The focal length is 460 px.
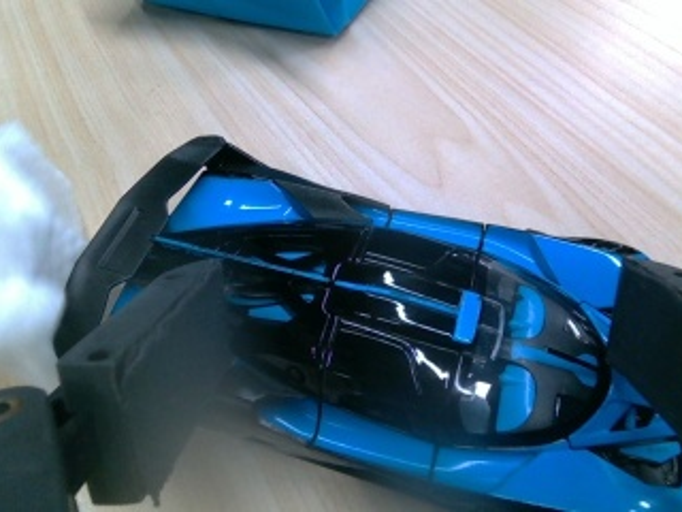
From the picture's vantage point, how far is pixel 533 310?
0.335ft

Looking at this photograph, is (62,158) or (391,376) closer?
(391,376)

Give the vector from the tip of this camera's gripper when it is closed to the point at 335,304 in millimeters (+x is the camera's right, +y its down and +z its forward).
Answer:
(-19, 4, -14)

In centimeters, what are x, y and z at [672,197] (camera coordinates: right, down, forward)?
(10.6, -1.9, 14.0)

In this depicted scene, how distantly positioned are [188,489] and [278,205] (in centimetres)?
7.2

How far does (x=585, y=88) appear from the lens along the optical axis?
16.9cm

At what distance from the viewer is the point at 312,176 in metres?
0.161

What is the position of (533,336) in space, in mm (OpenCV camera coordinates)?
(43, 18, 99)

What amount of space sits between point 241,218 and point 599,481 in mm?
98

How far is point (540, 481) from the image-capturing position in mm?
85

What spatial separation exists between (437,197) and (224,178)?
0.067 metres

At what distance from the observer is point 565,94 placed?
0.169 meters

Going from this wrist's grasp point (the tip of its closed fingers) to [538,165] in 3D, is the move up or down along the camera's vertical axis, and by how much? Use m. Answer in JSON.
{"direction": "up", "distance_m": 0.037}

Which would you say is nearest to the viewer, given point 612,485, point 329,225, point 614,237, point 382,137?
point 612,485

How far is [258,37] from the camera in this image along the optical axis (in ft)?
0.681

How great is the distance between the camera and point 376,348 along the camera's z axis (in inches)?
3.64

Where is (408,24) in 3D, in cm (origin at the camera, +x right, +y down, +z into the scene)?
(3.0, -10.2, 20.1)

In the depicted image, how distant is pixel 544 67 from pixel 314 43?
97 mm

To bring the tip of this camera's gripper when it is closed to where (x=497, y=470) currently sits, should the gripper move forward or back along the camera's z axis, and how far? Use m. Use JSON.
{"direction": "back", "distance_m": 0.024}

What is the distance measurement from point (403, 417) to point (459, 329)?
0.068 feet

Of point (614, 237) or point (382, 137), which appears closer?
point (614, 237)

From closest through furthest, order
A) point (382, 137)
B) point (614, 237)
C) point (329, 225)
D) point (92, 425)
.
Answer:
point (92, 425), point (329, 225), point (614, 237), point (382, 137)

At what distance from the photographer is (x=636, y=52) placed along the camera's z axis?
177 millimetres

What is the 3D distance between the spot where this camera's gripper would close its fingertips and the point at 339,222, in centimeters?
2.3

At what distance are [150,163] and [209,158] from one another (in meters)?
0.061

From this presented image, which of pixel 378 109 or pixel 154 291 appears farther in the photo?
pixel 378 109

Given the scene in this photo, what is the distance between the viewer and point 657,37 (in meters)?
0.180
